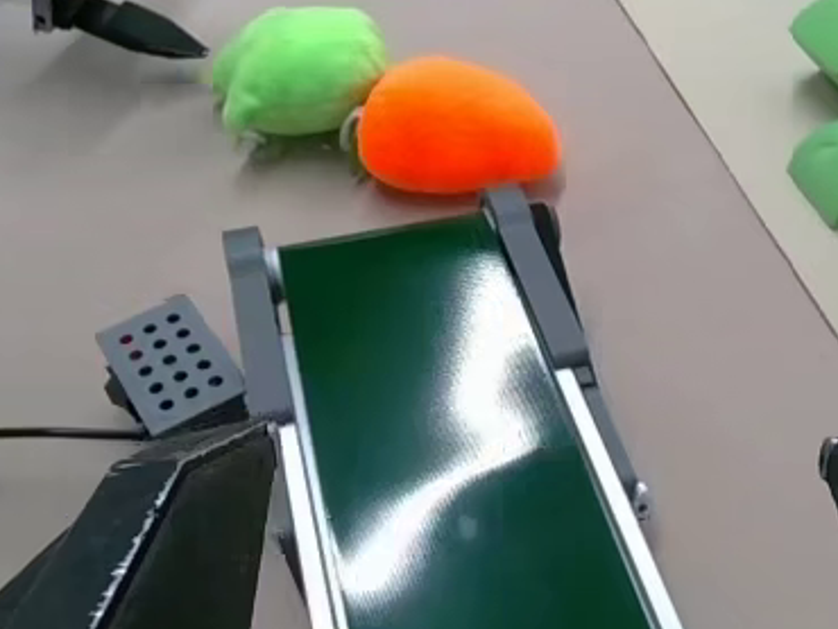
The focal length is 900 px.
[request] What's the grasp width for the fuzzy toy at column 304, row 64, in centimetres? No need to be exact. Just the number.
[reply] 6
